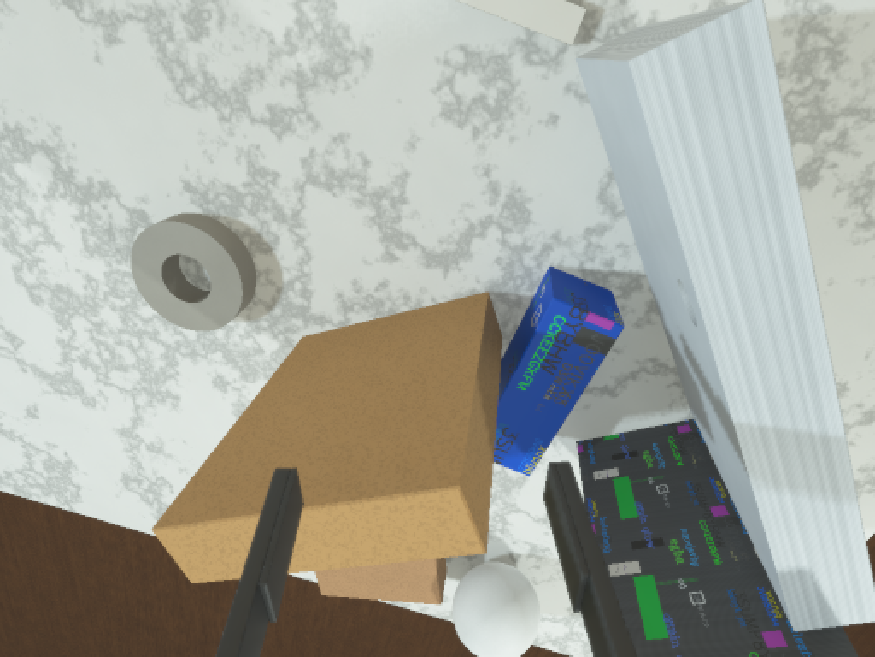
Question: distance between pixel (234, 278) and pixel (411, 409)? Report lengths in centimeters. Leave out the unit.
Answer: 15.6

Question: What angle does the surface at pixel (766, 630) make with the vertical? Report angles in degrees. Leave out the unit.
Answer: 0

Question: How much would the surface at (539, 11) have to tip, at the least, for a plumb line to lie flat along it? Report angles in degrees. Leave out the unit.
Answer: 90

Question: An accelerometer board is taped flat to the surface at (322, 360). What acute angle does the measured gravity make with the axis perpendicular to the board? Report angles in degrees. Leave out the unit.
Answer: 90

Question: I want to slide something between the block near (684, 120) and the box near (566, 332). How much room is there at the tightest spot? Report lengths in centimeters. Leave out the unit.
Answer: 2.0

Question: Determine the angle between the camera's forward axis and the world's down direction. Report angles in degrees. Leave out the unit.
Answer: 29

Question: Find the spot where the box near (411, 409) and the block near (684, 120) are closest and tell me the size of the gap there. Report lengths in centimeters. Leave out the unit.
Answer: 8.6

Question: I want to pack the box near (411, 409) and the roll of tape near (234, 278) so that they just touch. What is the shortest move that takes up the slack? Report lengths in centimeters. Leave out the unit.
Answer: 4.0

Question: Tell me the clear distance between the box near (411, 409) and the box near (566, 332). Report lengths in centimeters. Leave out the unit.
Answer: 0.6

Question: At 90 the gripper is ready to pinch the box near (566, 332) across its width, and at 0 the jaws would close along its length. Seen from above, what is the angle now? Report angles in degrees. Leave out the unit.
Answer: 70

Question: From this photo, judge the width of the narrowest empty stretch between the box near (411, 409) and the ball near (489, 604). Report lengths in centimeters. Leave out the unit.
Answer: 17.6

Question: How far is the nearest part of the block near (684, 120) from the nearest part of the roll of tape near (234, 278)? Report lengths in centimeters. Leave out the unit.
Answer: 21.3

